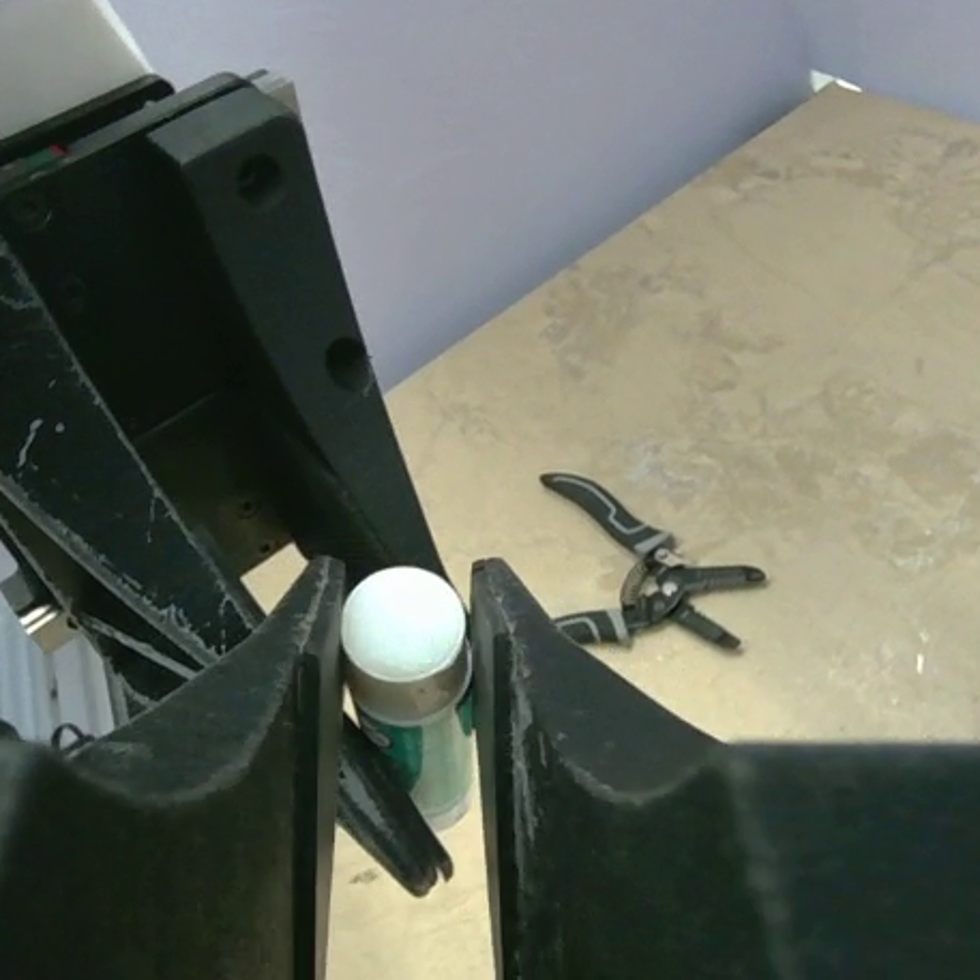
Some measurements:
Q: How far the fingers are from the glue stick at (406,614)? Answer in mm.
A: 13
